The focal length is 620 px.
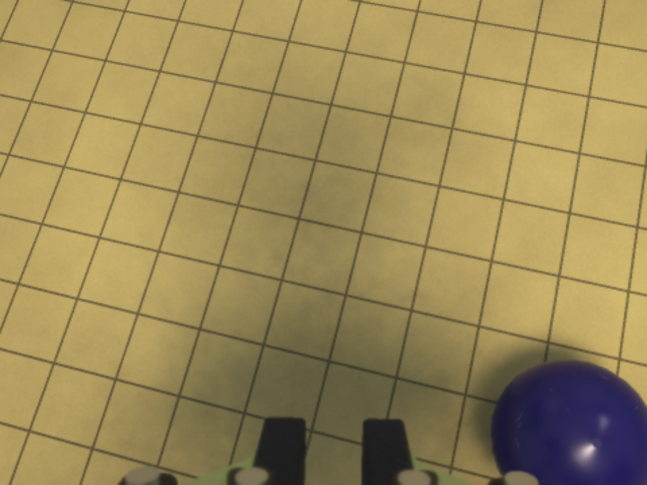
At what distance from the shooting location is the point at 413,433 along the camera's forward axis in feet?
0.619

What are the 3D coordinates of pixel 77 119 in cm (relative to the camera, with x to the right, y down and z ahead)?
(-9.0, -4.5, 23.0)

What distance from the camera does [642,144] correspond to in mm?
205

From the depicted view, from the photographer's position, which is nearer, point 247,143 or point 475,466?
point 475,466

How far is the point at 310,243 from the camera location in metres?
0.208

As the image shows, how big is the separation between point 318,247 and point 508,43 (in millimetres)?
102

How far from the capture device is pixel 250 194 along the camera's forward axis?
21.5cm

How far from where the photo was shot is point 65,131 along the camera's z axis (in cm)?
23.0

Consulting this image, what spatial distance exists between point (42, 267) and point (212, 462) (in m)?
0.089

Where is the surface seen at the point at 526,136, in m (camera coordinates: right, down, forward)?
(0.070, -0.037, 0.210)

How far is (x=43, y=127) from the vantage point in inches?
9.09

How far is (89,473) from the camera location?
0.196m

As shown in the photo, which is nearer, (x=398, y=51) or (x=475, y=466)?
(x=475, y=466)

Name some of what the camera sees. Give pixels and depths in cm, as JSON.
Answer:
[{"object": "ball", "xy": [574, 427], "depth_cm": 14.5}]

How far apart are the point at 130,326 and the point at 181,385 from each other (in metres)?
0.027

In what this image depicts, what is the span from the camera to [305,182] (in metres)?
0.214

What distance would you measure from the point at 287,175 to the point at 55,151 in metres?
0.086
